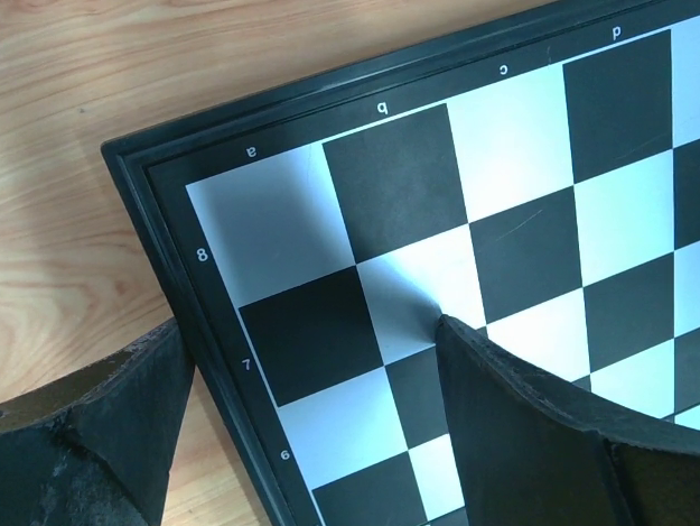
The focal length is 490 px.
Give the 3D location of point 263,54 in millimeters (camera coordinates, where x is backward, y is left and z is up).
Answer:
(-133, 24, 58)

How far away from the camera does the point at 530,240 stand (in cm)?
15.9

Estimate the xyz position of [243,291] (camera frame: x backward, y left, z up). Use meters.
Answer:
(-0.141, 0.032, -0.008)

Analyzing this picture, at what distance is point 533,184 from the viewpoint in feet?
0.503

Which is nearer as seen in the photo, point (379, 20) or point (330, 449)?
point (379, 20)

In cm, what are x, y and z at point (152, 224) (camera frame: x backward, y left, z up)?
(-13.0, 5.4, 1.0)

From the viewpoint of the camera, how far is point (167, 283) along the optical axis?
134 millimetres

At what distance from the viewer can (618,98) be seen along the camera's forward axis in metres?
0.152

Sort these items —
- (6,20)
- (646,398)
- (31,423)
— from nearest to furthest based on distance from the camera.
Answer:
(31,423) → (6,20) → (646,398)

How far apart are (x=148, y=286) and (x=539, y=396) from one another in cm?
11.1

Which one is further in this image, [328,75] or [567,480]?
[328,75]

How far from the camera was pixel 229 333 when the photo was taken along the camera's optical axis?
0.144 m

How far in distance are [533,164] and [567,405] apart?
8.8cm

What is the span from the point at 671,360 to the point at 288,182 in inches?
6.23

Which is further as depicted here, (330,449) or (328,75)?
(330,449)

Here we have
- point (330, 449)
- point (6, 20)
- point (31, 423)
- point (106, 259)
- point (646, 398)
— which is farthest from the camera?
point (646, 398)

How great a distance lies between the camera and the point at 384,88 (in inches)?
5.36

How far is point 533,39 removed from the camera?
14.1 centimetres

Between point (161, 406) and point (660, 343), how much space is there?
17.4cm

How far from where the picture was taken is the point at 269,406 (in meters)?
0.154

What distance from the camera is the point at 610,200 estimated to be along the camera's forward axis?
161 millimetres

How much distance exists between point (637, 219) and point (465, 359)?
0.292 feet

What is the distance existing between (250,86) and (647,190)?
13.1cm
